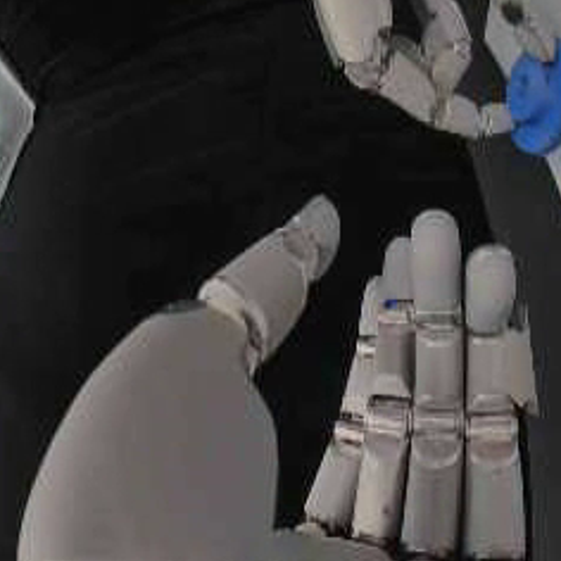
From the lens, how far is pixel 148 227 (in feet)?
3.067

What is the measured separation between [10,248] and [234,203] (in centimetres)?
118.7

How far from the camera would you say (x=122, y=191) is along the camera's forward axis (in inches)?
41.31

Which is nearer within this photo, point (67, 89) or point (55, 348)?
point (55, 348)

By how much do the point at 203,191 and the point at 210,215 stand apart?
0.086 m

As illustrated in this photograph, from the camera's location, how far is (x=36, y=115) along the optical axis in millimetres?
1760

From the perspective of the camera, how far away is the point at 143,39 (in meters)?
1.466

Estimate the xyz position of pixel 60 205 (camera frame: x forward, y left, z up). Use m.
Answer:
(1.174, 0.905, 0.280)

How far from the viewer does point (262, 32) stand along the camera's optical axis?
118.1cm

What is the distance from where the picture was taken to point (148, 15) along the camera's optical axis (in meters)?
1.472

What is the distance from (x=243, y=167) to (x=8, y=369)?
1015mm

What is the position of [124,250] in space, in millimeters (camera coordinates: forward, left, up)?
(932, 471, 84)

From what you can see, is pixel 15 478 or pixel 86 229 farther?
pixel 86 229

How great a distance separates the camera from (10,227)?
4.248 ft

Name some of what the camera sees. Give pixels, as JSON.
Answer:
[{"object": "gear", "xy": [547, 101]}]

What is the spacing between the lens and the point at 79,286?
0.946m

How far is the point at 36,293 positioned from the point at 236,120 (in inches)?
34.41
